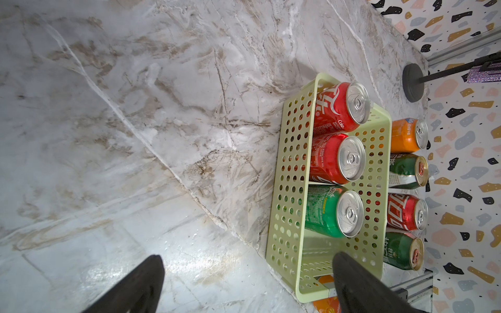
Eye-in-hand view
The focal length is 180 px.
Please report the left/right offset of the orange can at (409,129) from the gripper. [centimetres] 30 centimetres right.
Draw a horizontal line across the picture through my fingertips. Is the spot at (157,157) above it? Yes.
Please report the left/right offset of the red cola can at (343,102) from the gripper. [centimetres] 12 centimetres right.
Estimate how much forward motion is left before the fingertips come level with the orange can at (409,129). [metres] 0.25 metres.
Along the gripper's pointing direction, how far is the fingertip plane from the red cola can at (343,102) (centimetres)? 17 centimetres.
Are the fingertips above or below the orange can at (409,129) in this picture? Below.
